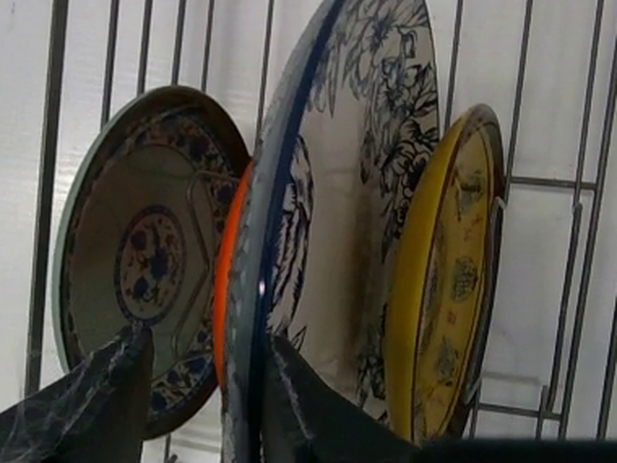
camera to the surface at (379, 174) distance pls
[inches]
around 9.5 in
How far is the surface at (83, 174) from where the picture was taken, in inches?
around 8.4 in
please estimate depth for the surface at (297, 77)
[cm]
around 14.2 cm
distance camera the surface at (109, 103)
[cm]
around 35.2 cm
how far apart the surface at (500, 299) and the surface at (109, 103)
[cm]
around 23.4 cm
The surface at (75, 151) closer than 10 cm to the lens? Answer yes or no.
no
